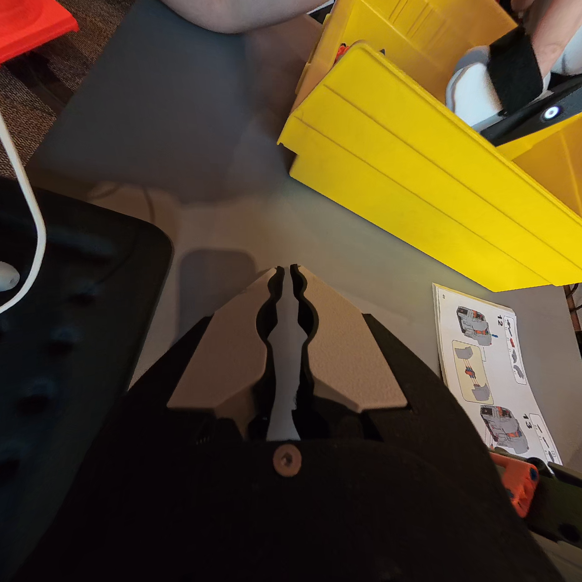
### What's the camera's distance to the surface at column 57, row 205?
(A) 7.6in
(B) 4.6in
B

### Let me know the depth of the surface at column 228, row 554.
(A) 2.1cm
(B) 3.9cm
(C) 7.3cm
B

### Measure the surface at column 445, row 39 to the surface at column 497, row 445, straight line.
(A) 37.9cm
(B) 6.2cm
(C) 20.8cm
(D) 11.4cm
A

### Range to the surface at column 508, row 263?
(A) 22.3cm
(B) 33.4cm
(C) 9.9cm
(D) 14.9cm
A

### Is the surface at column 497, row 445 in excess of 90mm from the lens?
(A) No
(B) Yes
B

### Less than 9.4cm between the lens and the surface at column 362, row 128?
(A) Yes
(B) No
B

